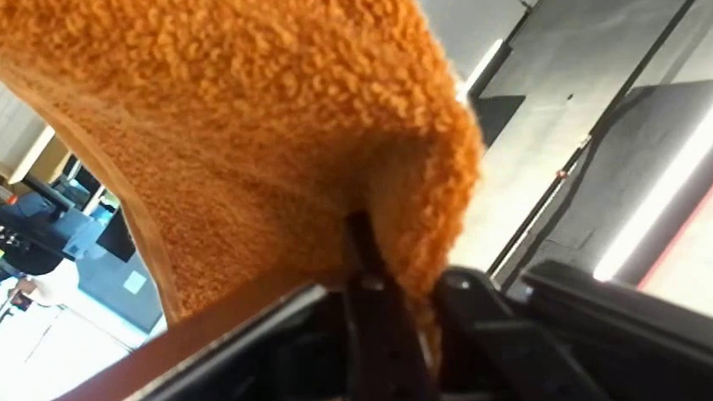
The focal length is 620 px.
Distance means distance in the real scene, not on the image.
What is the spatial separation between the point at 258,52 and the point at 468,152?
0.157 ft

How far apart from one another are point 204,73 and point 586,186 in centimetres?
357.6

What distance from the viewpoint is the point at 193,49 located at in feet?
0.40

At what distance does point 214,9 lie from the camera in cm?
12.1

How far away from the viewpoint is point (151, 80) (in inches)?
4.81

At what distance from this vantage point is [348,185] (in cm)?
14.4

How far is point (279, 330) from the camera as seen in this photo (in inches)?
4.45

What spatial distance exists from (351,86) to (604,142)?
3738 millimetres

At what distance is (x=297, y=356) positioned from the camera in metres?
0.12

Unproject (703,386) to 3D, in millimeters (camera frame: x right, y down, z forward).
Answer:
(55, 29, 107)

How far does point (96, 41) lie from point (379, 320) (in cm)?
7.6

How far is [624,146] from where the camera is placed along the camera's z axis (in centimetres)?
344.1

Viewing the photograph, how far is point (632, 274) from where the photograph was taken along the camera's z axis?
9.152ft

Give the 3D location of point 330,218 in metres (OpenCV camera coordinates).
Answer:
(-0.007, 0.004, 0.150)

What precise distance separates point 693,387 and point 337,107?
78 millimetres

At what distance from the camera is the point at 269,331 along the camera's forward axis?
0.11 m

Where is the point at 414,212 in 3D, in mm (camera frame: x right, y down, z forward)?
(12, 2, 132)

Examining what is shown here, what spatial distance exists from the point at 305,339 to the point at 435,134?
50 mm

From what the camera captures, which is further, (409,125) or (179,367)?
(409,125)
